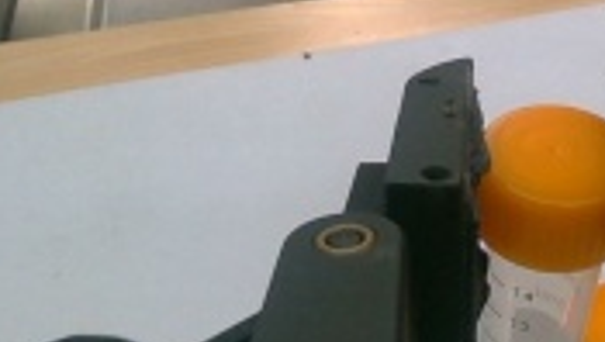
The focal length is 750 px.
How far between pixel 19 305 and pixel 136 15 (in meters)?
1.71

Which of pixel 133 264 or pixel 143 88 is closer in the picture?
pixel 133 264

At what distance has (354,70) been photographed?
0.41m

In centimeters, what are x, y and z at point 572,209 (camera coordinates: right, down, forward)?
(3.4, 0.5, 9.2)

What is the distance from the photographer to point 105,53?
1.602 feet

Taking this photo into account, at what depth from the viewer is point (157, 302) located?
0.30 meters

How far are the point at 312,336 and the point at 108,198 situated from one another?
0.983 ft

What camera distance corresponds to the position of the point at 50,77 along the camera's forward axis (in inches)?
18.60

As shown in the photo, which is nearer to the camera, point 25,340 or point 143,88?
point 25,340

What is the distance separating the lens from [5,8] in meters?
1.80

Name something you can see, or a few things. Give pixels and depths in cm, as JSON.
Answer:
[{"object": "centrifuge tube", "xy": [554, 184], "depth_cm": 9.4}]

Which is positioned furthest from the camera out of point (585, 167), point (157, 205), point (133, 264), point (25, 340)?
point (157, 205)

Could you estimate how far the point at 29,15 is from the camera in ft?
6.46

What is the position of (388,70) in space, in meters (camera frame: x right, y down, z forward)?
(0.048, -0.055, 0.408)

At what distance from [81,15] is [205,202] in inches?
68.03

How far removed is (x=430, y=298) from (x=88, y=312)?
24.1cm

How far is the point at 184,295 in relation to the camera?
304mm

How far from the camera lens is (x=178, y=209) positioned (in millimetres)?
341
